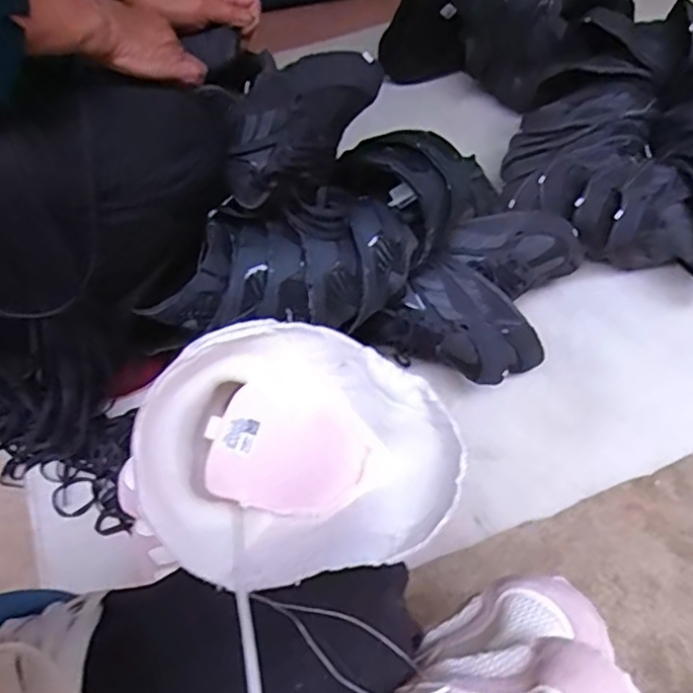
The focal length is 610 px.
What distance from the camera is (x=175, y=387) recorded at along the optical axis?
0.388 metres

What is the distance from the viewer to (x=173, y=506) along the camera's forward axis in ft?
1.236

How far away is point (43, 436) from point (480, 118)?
0.945m

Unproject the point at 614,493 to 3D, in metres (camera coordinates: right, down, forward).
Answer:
(0.334, 0.183, 0.762)

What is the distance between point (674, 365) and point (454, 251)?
1.221 ft

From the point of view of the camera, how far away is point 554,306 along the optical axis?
92.5 cm

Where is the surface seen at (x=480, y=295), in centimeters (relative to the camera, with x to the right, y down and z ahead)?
(16.9, -6.4, 77.0)

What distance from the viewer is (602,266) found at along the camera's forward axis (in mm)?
964

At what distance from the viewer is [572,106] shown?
963 millimetres

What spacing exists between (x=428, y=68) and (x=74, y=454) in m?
1.016

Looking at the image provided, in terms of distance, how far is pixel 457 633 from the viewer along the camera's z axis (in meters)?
0.391

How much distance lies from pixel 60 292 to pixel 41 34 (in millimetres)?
263

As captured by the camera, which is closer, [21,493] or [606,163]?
[21,493]

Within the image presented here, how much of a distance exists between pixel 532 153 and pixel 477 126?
0.254 m

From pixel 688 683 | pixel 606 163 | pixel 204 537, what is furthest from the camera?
pixel 606 163

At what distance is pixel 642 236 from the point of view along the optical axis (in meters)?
0.834

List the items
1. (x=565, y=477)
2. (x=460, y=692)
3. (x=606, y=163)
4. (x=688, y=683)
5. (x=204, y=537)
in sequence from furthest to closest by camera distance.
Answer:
(x=606, y=163) > (x=565, y=477) > (x=688, y=683) > (x=204, y=537) > (x=460, y=692)

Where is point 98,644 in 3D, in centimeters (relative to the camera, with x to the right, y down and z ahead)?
(-13.1, 15.8, 32.4)

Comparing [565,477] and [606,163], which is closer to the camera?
[565,477]

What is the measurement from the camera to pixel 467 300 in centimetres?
75.4

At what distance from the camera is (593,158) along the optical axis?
2.968 ft

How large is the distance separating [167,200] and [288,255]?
0.140 metres

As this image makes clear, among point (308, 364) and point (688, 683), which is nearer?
point (308, 364)
